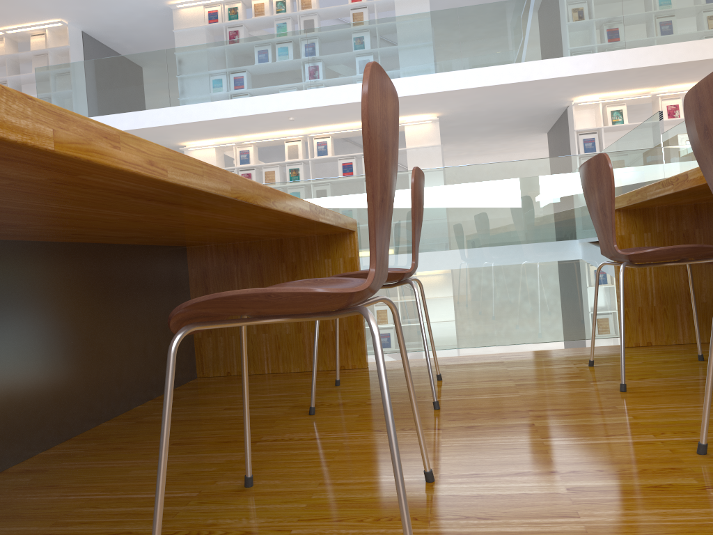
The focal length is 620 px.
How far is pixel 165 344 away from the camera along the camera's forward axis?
7.70ft

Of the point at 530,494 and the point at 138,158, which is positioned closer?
the point at 138,158

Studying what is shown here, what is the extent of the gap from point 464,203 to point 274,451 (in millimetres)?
1480

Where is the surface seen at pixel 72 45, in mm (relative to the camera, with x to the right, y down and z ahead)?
(-4242, -3316, 9233)

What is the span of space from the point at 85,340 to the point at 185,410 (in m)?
0.38

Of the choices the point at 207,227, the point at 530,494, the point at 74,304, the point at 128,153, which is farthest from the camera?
the point at 74,304

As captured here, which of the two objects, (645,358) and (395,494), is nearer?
(395,494)

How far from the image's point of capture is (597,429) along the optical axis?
1.42 metres

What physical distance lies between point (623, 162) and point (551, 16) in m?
5.26

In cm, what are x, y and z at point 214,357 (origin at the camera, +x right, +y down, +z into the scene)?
(-60, 38, 259)

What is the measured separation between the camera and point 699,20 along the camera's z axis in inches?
269

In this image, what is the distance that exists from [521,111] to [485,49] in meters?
1.56

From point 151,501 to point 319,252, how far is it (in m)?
1.44

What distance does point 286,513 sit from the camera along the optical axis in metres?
1.08

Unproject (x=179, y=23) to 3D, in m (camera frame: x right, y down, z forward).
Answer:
(-2.54, -3.52, 8.90)

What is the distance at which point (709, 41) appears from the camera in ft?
22.0

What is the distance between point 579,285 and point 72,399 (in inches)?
76.2

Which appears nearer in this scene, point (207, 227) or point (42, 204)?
point (42, 204)

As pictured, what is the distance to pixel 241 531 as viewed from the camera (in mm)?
1019

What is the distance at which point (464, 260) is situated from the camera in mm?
2592

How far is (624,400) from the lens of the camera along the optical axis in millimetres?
1660

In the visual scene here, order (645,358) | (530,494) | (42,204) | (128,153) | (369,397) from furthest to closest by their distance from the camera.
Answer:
(645,358), (369,397), (530,494), (42,204), (128,153)

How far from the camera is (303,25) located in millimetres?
8607
